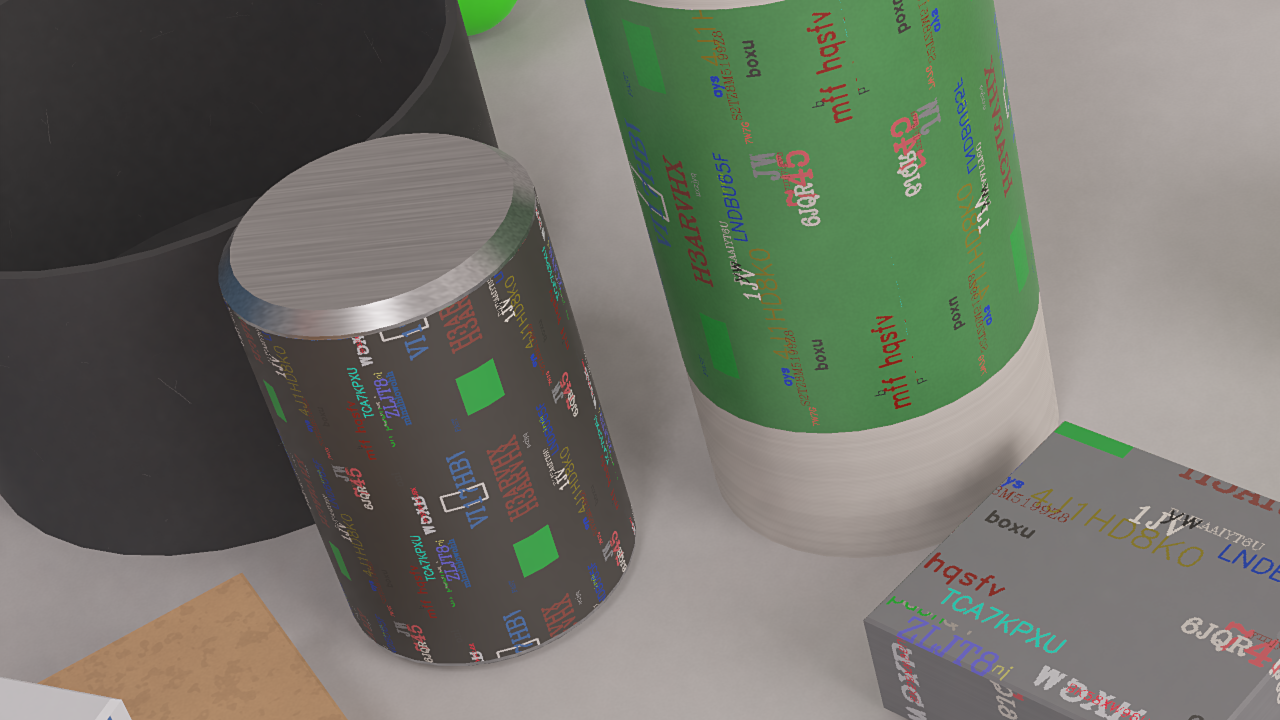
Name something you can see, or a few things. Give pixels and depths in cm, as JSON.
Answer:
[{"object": "can", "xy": [433, 395], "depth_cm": 54.9}]

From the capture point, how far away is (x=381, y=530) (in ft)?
1.89

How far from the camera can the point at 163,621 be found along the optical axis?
1.867 feet

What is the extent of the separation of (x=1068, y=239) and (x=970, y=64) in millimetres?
153

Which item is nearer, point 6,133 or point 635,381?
point 635,381

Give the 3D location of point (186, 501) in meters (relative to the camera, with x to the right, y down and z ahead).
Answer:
(-0.117, 0.037, 0.649)

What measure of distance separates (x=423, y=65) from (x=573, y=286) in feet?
0.26

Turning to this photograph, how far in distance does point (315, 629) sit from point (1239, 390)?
0.24m

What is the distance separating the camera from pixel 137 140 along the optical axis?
2.507 ft

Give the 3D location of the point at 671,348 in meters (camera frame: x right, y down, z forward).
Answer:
(0.009, -0.003, 0.684)

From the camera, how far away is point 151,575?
65.8 cm

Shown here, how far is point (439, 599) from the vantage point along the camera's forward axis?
58.6cm

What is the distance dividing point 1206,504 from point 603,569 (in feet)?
0.47

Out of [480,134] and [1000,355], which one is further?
[480,134]

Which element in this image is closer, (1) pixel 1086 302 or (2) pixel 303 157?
(1) pixel 1086 302

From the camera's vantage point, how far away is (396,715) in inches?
23.51

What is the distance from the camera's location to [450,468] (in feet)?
1.84

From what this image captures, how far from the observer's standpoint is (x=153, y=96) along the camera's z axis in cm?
75.9
